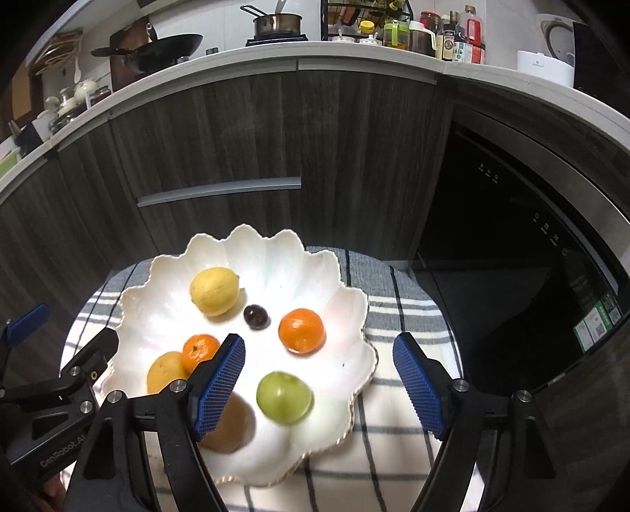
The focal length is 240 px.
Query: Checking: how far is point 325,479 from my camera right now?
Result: Point 325,479 sits about 6.4 inches away.
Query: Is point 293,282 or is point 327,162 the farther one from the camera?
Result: Point 327,162, it's more distant.
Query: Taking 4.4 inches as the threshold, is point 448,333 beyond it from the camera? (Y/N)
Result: Y.
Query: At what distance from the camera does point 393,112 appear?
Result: 20.3 inches or so.
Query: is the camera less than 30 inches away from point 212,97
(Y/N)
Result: Y.
